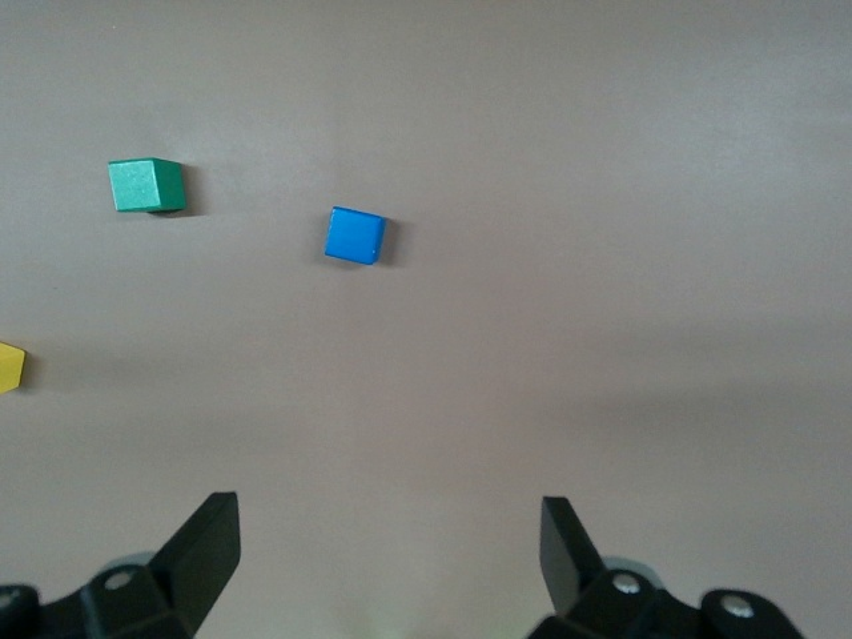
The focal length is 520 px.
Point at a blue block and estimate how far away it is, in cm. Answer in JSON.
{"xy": [356, 232], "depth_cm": 51.5}
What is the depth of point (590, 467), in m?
0.595
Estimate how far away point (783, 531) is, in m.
0.597
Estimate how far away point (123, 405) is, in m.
0.611
